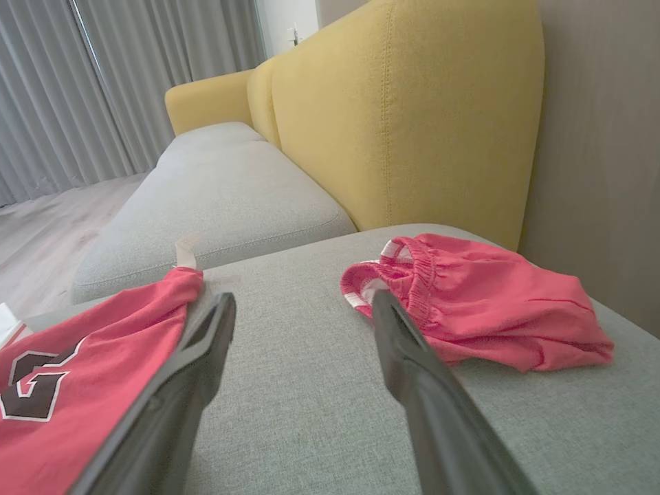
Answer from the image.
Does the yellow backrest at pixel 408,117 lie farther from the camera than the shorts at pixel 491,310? yes
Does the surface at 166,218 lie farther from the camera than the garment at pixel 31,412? yes
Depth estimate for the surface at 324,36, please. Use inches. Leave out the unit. 29.7
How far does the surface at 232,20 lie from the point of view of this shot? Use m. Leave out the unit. 3.153
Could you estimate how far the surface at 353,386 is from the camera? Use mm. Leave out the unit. 236
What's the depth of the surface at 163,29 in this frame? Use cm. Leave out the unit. 299.7
